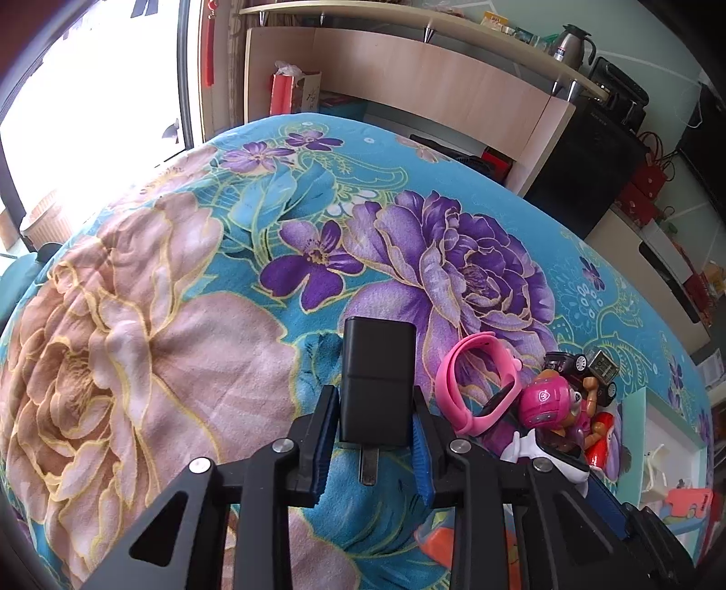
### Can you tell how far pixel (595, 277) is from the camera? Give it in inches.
I'd estimate 9.8 inches.

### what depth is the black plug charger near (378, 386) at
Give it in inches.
Somewhere near 4.0 inches.

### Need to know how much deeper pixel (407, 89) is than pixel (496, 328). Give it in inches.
Looks like 31.3 inches.

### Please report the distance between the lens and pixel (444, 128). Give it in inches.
I'd say 46.3 inches.

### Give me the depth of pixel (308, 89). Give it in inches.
Depth: 34.8 inches.

